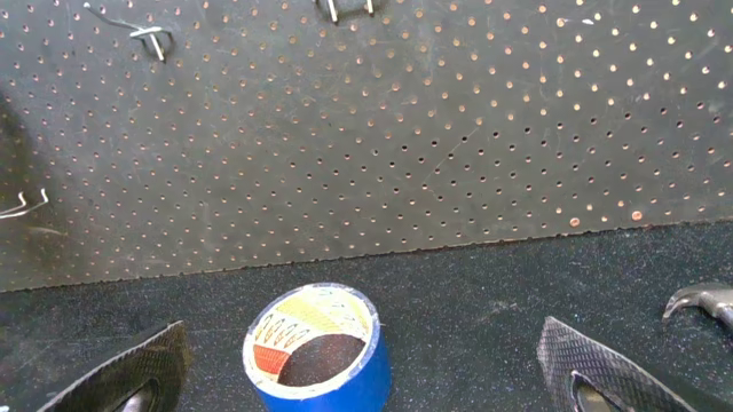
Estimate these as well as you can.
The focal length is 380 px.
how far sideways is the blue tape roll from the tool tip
0.7 cm to the left to line up with the blue tape roll.
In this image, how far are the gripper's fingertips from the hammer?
I estimate 26.9 cm.
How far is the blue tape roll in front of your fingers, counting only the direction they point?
That'd be 6.4 cm.
